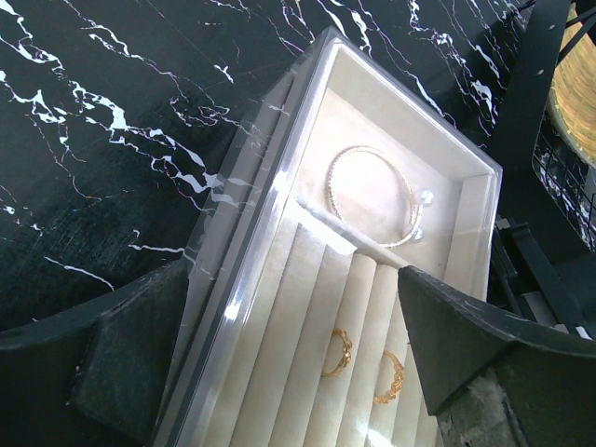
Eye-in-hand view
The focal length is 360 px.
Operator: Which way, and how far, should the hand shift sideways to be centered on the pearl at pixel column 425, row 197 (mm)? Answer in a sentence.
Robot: To be in line with the pearl at pixel column 425, row 197, the fingertips should slide 76 mm to the right.
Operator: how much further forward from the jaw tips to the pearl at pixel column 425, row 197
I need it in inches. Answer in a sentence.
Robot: The forward offset of the pearl at pixel column 425, row 197 from the gripper's fingertips along the gripper's pointing direction is 2.8 in.
